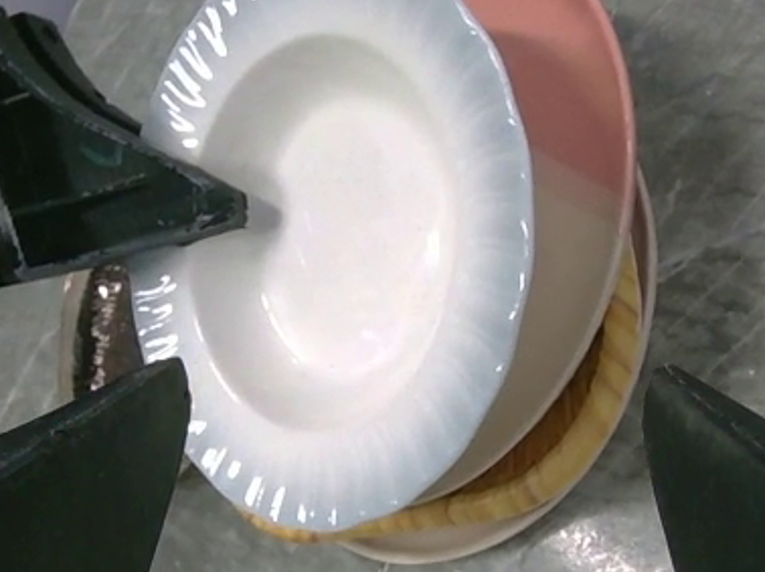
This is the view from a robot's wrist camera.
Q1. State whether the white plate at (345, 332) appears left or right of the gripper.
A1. left

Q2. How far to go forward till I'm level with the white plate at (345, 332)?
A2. 7.6 centimetres

